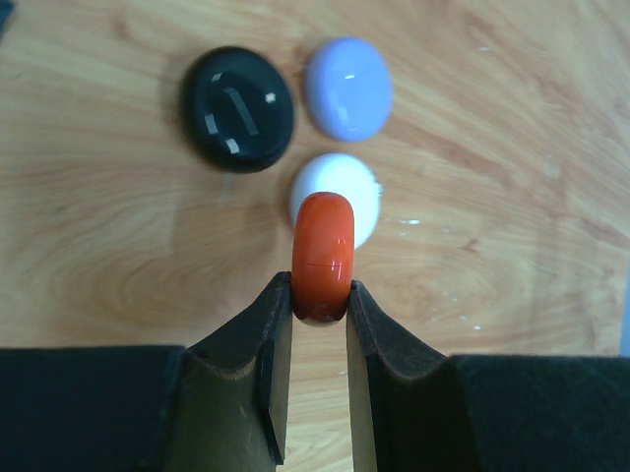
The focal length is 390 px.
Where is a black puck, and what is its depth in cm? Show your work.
Position in the image: (237, 102)
Endpoints: (233, 46), (242, 172)
Apparent size = √((242 − 233)² + (172 − 46)²) = 126 px
Actual size ≈ 4.7 cm
Distance from the camera = focal length × actual size ÷ apparent size = 390 × 4.7 ÷ 126 = 14.5 cm
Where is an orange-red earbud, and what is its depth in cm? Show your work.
Position in the image: (325, 226)
Endpoints: (317, 320), (328, 193)
Apparent size = √((328 − 317)² + (320 − 193)²) = 127 px
Actual size ≈ 4.2 cm
Distance from the camera = focal length × actual size ÷ apparent size = 390 × 4.2 ÷ 127 = 12.9 cm
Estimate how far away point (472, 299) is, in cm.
30.6
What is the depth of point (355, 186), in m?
0.186
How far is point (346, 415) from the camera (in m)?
0.225
